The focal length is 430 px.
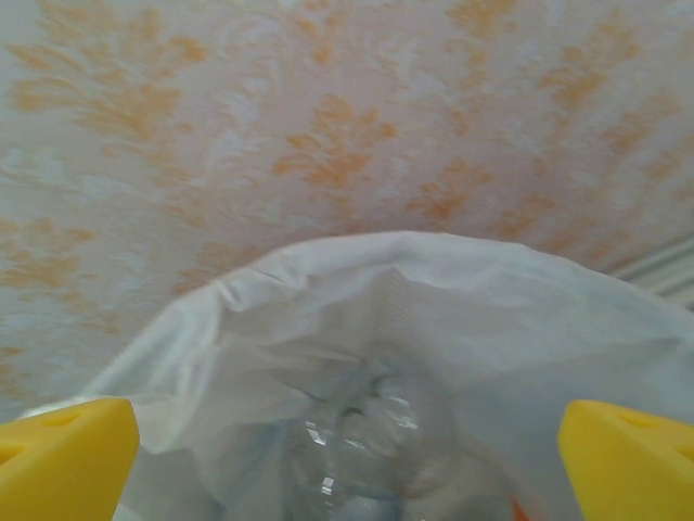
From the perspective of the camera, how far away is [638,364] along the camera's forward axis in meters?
0.15

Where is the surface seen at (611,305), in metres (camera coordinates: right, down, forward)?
(0.093, 0.015, 0.145)

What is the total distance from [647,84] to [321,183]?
20.5 centimetres

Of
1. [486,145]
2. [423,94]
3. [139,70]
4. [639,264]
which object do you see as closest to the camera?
[139,70]

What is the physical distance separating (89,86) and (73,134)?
0.02m

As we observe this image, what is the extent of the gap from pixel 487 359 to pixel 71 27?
190mm

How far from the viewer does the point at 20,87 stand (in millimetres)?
129

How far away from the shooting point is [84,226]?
0.582ft

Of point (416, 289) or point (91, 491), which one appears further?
point (416, 289)

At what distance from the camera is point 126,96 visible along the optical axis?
0.467 ft

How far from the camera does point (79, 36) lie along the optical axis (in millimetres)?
124

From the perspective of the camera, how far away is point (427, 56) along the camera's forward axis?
6.96 inches

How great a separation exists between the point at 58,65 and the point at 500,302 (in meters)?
0.17

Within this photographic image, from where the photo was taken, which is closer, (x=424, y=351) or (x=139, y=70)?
(x=139, y=70)

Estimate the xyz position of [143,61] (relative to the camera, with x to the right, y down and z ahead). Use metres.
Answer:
(-0.064, -0.064, 0.136)

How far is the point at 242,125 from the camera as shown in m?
0.17

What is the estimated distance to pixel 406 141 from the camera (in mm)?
211

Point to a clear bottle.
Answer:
(374, 435)
